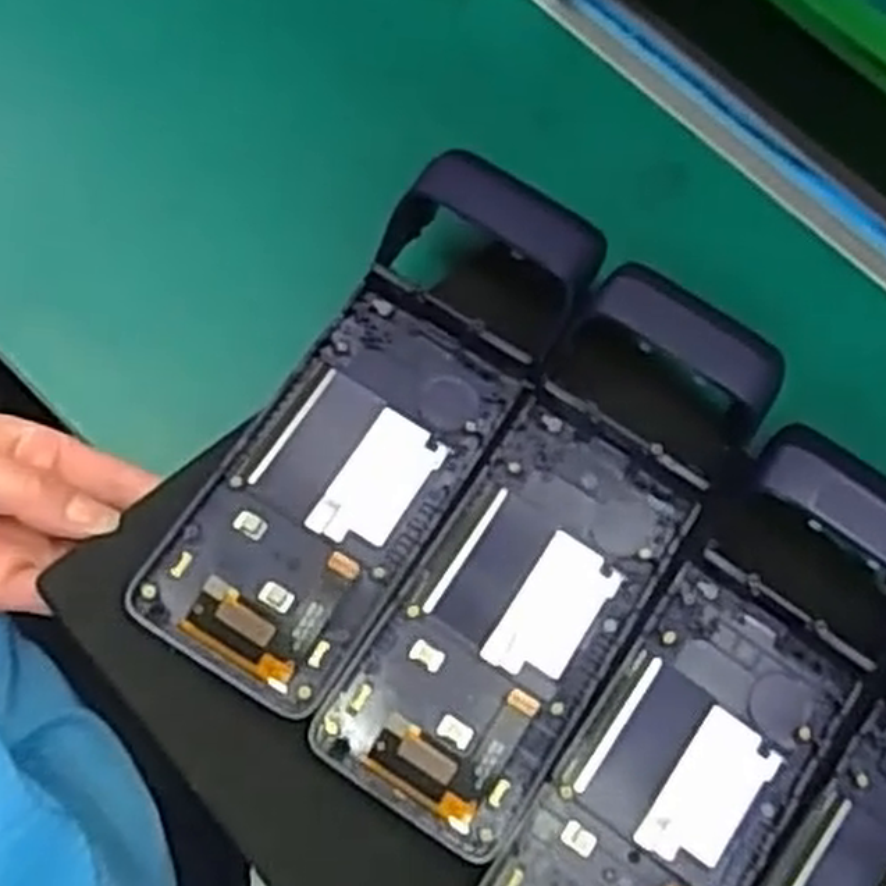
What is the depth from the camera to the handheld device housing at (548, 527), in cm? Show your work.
Edges: (726, 314), (396, 815)
Physical span parallel to the image plane ≈ 23.0 cm
Span in pixels = sqrt((726 - 396)^2 + (815 - 314)^2) = 600 px
Focal length ≈ 1110 px
Distance from the camera = focal length * physical span / span in pixels = 1110 * 23.0 / 600 = 42.5 cm
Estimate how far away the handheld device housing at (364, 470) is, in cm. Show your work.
Edges: (528, 187), (206, 671)
Physical span parallel to the image plane ≈ 22.8 cm
Span in pixels = sqrt((528 - 206)^2 + (671 - 187)^2) = 581 px
Distance from the camera = focal length * physical span / span in pixels = 1110 * 22.8 / 581 = 43.6 cm
